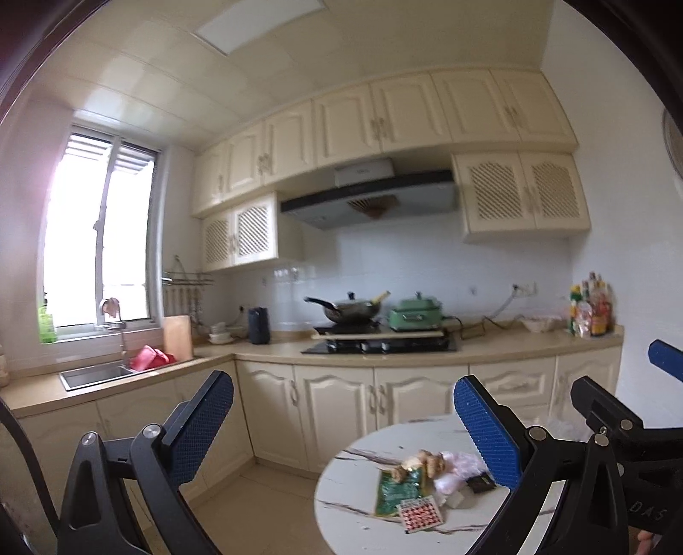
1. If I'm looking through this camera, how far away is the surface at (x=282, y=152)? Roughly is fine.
about 1.52 m
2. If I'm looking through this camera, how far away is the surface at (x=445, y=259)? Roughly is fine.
about 1.48 m
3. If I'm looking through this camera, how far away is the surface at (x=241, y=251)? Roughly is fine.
about 1.73 m
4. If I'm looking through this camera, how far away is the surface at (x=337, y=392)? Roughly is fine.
about 1.18 m
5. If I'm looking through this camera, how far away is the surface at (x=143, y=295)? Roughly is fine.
about 1.44 m
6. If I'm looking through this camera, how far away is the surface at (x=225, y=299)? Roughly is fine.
about 2.03 m
